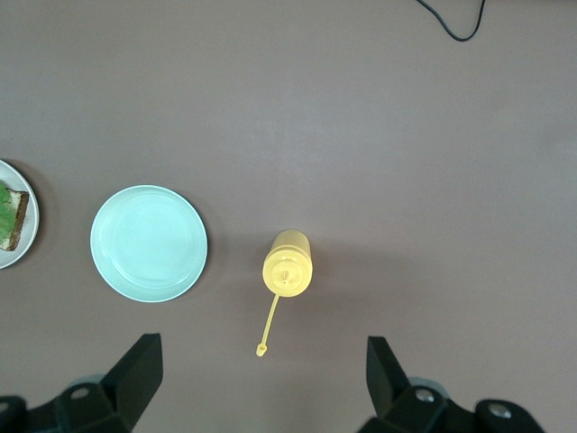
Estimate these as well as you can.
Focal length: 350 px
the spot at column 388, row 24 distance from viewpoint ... 0.558 m.
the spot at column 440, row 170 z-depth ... 0.578 m.
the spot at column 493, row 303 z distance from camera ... 0.598 m.
